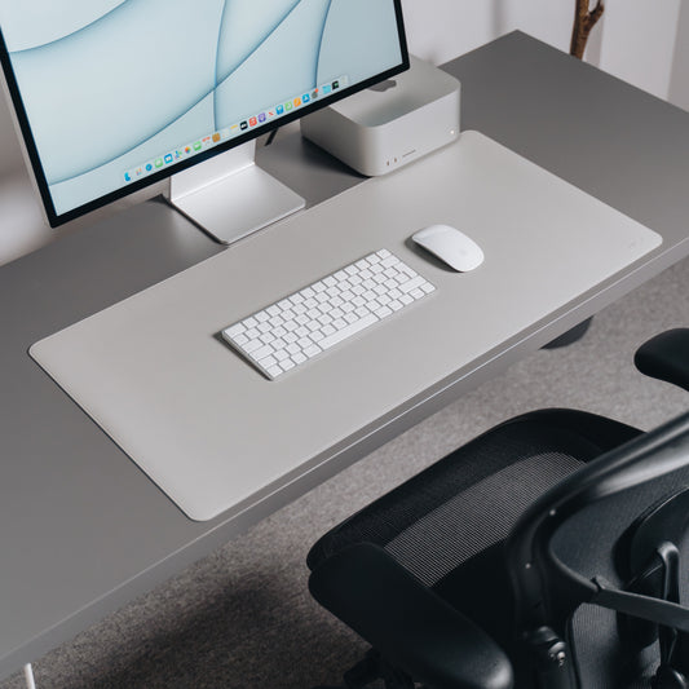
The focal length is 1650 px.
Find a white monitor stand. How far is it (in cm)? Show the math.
Location: (232, 195)
Endpoints: (169, 190), (305, 202)
Apparent size = √((305 - 169)² + (202 - 190)²) = 137 px
Actual size ≈ 20.3 cm
Distance from the camera = focal length × actual size / apparent size = 1650 × 20.3 / 137 = 244.5 cm
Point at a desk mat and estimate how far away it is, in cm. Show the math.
Location: (361, 375)
Endpoints: (102, 427), (604, 204)
Apparent size = √((604 - 102)² + (427 - 204)²) = 549 px
Actual size ≈ 75.1 cm
Distance from the camera = focal length × actual size / apparent size = 1650 × 75.1 / 549 = 225.7 cm
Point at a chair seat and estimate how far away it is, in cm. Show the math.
Location: (476, 511)
Endpoints: (310, 568), (603, 418)
Apparent size = √((603 - 310)² + (568 - 418)²) = 329 px
Actual size ≈ 45.6 cm
Distance from the camera = focal length × actual size / apparent size = 1650 × 45.6 / 329 = 228.7 cm
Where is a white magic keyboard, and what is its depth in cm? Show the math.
Location: (326, 312)
Endpoints: (241, 353), (416, 273)
Apparent size = √((416 - 241)² + (353 - 273)²) = 192 px
Actual size ≈ 26.5 cm
Distance from the camera = focal length × actual size / apparent size = 1650 × 26.5 / 192 = 227.7 cm
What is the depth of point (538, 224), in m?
2.405
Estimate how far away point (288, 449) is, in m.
2.094
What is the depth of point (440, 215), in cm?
243.2
